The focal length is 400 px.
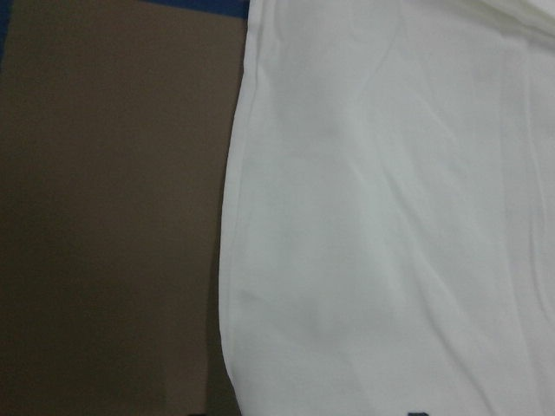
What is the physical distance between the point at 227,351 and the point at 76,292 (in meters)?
0.068

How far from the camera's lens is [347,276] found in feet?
0.628

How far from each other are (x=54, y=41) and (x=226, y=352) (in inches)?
6.20

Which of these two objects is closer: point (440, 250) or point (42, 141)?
point (42, 141)

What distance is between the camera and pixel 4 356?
159mm

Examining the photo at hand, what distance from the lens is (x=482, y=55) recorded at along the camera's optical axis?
227 mm

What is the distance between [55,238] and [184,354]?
0.239 feet

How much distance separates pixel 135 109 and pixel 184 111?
0.021 metres

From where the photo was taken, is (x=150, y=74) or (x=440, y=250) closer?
(x=150, y=74)

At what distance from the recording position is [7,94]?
0.560 ft

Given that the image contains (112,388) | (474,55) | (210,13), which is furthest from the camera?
(474,55)

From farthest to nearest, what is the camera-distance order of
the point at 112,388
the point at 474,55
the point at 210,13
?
the point at 474,55, the point at 210,13, the point at 112,388

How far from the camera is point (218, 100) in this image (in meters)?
0.191

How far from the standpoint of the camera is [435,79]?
22.1cm

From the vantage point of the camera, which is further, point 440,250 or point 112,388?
point 440,250

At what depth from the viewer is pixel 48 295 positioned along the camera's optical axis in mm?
165

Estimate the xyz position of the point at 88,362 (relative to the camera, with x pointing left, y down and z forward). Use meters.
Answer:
(0.078, 0.062, 0.165)

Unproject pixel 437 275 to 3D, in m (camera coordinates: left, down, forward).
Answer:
(-0.081, 0.033, 0.205)

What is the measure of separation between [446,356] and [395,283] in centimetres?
4.5

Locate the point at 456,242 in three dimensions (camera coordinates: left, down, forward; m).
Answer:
(-0.093, 0.017, 0.209)

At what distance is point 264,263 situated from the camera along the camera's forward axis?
0.185 metres

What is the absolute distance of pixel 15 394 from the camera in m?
0.158

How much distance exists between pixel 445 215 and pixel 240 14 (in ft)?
0.479
